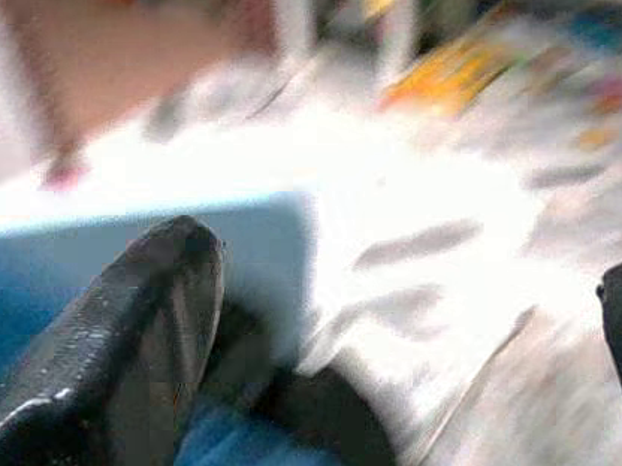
Please compare the spot at pixel <302, 196> and the spot at pixel <518, 415> and say which is nearer to the camera.
a) the spot at pixel <518, 415> b) the spot at pixel <302, 196>
b
Can you tell how far the spot at pixel <425, 402> is from the camera?
a) 43 centimetres b) 94 centimetres
b
From this vantage point, how far off is the spot at pixel <574, 456>?
a) 19 centimetres b) 40 centimetres c) 85 centimetres d) 181 centimetres
c
